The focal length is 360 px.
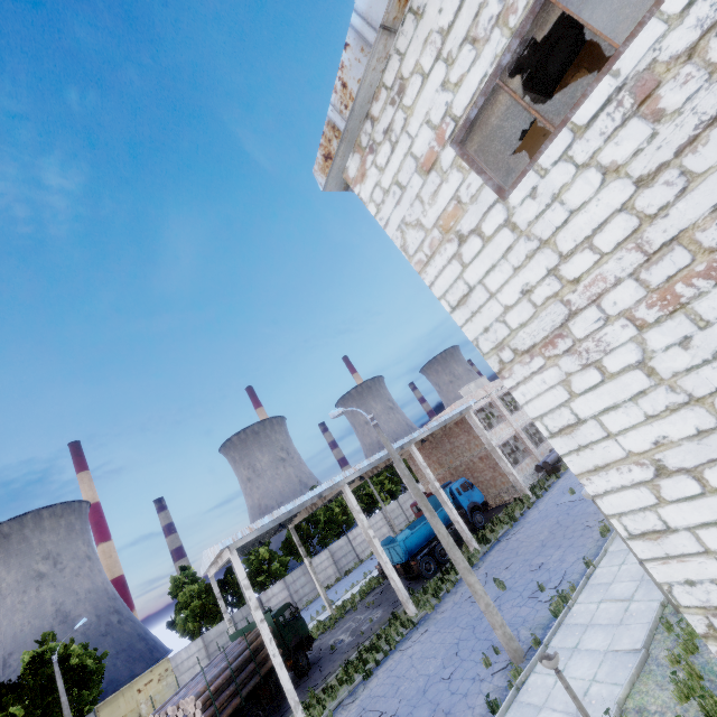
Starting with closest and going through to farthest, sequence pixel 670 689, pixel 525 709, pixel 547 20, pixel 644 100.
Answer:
pixel 644 100, pixel 547 20, pixel 670 689, pixel 525 709

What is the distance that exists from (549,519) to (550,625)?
10.0 meters

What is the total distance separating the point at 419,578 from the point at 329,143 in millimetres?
27192

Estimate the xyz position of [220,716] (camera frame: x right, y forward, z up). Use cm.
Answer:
(-599, 1552, -1550)

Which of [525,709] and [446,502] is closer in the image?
[525,709]

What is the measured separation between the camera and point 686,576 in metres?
3.62

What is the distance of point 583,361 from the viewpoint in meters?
3.83

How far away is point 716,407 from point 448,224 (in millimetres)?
3281

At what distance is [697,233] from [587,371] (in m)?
1.50

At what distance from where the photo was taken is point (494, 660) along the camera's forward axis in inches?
468

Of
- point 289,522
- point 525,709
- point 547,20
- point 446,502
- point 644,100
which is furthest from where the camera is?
point 289,522

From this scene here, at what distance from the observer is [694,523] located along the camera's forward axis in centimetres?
345

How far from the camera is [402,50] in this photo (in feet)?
14.8

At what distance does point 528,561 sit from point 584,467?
16.6 meters

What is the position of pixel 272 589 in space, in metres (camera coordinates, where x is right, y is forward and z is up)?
(-9.49, 39.69, -25.61)

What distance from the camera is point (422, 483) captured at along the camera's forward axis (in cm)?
3747

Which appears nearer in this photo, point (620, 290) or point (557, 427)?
point (620, 290)

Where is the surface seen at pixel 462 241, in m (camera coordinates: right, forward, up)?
(1.32, 4.56, 1.49)

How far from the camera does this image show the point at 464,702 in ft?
35.6

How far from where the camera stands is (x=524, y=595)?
14.5m

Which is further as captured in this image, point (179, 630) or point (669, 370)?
point (179, 630)

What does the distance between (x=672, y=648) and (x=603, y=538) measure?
7.27m

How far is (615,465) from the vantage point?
152 inches
